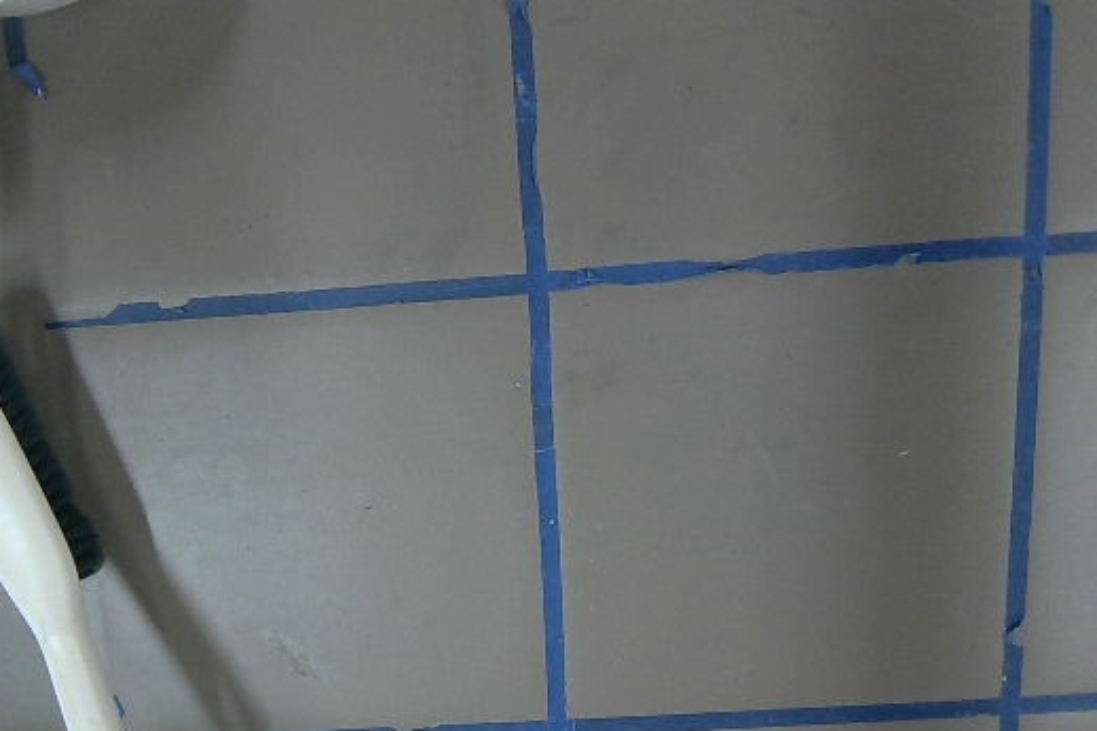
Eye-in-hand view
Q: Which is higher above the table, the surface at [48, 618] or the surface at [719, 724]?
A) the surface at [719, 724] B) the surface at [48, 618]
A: B
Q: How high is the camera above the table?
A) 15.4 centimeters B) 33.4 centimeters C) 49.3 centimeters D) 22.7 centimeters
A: C
